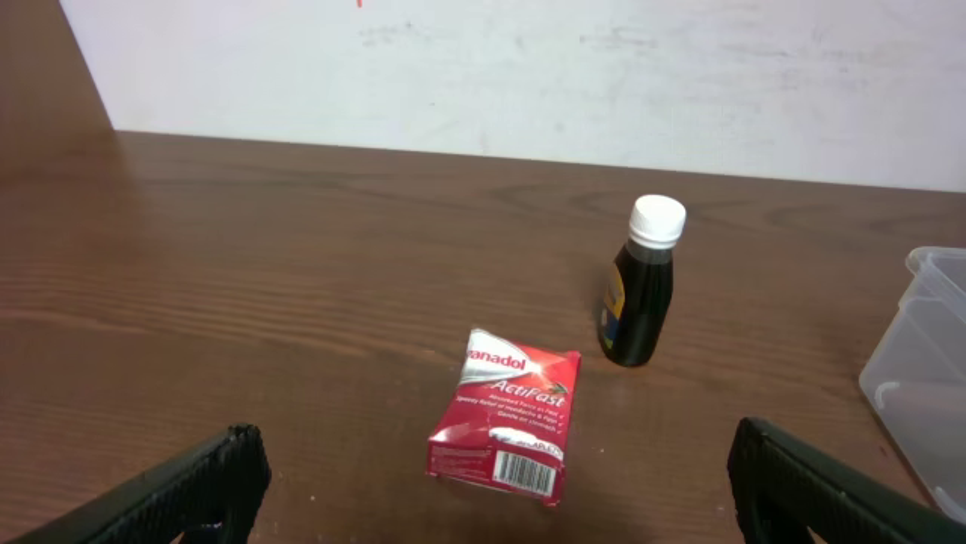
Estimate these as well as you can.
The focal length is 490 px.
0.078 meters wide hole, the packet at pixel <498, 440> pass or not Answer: yes
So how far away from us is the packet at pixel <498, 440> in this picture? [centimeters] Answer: 24.2 centimeters
